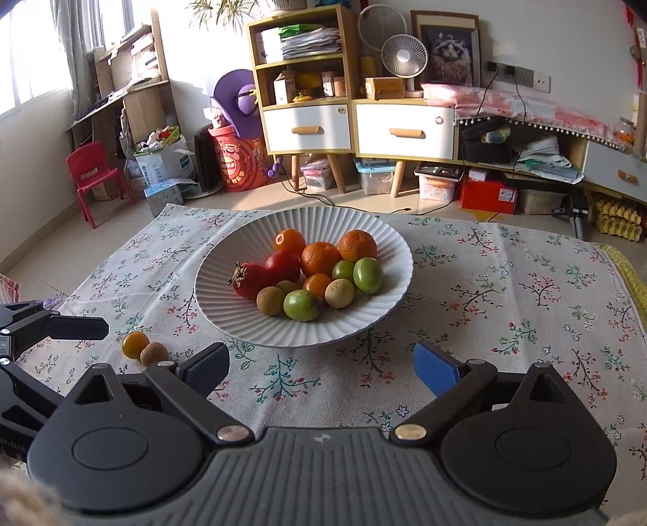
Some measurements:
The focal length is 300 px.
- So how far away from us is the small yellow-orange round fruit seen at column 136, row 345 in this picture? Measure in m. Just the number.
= 0.250
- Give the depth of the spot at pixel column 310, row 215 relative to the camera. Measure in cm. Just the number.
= 35.4
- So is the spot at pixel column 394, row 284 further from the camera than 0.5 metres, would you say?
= no
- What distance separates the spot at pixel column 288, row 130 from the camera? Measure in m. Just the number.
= 1.096
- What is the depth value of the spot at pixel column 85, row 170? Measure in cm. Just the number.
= 141.8
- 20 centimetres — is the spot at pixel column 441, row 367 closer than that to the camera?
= yes
